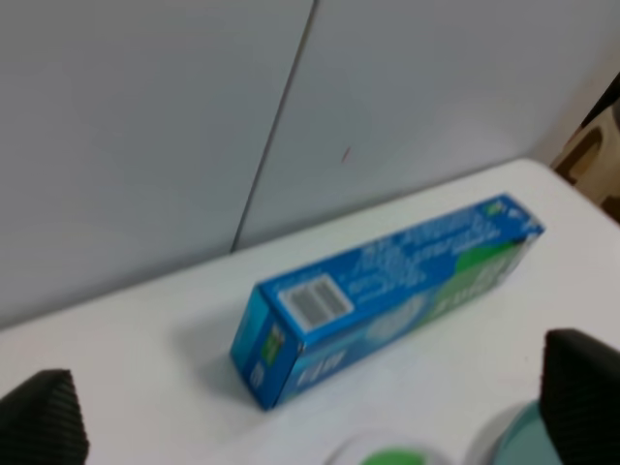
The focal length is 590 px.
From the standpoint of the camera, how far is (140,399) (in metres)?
0.279

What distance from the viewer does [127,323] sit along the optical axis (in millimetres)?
304

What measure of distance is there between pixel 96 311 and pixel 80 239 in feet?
0.156

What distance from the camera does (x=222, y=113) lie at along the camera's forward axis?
0.881ft

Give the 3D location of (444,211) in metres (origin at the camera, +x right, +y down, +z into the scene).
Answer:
(0.104, -0.019, 0.472)

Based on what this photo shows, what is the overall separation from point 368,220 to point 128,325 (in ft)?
0.638

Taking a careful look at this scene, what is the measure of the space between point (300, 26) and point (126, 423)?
19.4 centimetres

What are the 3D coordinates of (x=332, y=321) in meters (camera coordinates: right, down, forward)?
(0.008, 0.040, 0.276)

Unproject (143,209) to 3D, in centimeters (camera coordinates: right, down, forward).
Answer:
(-8.2, -1.2, 28.4)

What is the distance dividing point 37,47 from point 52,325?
148mm

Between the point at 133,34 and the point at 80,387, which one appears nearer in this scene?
the point at 133,34

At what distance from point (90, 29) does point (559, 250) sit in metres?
0.412

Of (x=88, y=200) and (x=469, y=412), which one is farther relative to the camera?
(x=469, y=412)

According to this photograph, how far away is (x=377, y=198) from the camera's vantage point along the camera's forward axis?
44.0cm

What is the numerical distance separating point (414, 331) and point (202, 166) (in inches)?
6.73

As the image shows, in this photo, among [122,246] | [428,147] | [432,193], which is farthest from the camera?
[432,193]

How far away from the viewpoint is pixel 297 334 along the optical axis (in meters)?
0.264

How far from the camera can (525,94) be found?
0.475 m

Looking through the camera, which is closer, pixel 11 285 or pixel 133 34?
pixel 133 34

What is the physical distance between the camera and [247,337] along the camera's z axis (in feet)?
0.948

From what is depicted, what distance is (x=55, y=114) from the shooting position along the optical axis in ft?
0.704

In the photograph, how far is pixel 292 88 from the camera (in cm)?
28.7

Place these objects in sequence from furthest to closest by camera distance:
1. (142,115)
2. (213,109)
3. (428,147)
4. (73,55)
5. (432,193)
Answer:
1. (432,193)
2. (428,147)
3. (213,109)
4. (142,115)
5. (73,55)
